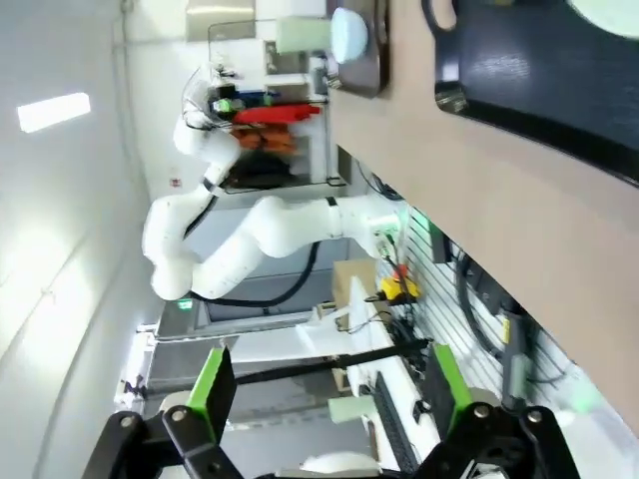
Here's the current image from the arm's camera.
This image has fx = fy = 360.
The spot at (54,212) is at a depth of 220.4 cm.
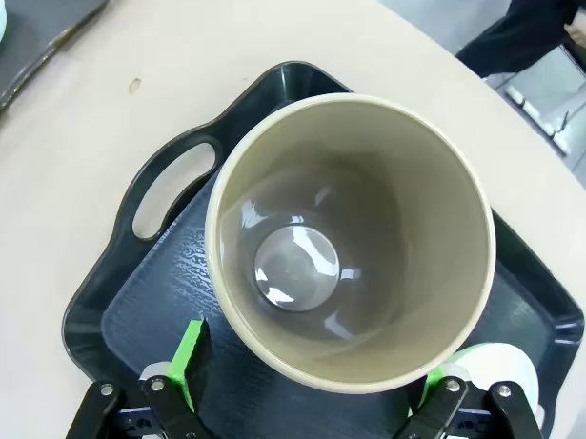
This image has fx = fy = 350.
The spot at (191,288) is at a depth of 23.9 cm.
